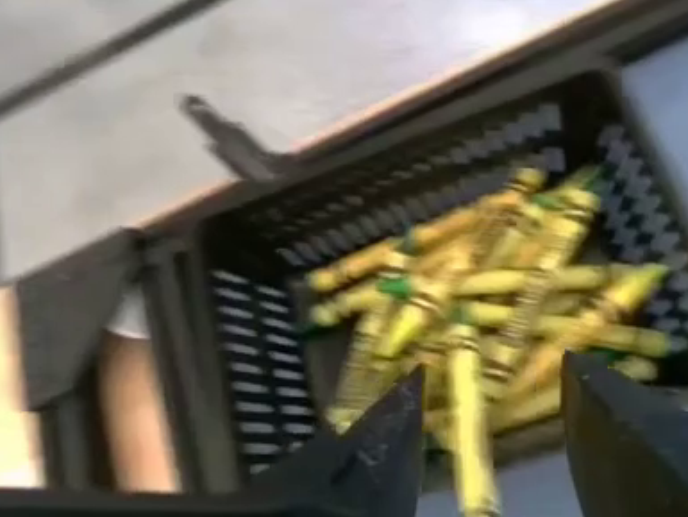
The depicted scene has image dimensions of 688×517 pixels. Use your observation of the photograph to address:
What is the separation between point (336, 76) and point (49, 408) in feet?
4.02

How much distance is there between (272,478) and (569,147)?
17.6 centimetres

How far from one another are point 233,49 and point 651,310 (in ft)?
4.81

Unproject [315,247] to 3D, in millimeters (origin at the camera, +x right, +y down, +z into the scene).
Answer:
(-10, -4, 233)

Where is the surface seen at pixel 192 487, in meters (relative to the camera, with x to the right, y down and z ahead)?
(-0.054, 0.082, 0.213)

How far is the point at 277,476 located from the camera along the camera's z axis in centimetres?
6.3

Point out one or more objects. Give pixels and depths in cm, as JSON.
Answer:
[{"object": "black tray", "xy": [209, 313], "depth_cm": 20.0}]

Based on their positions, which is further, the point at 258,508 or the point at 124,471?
the point at 124,471

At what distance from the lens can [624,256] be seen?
0.19 metres

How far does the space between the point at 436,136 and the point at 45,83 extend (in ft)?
5.70

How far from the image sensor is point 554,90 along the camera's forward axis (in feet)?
0.59

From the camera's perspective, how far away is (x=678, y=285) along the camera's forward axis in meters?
0.16

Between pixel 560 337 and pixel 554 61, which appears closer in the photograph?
pixel 560 337

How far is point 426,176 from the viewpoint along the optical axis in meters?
0.21

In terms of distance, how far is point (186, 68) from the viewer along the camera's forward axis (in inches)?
59.95

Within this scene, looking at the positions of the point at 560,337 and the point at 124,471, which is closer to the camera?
the point at 560,337

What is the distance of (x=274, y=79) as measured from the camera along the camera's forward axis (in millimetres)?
1426

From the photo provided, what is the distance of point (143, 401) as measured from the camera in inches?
9.76
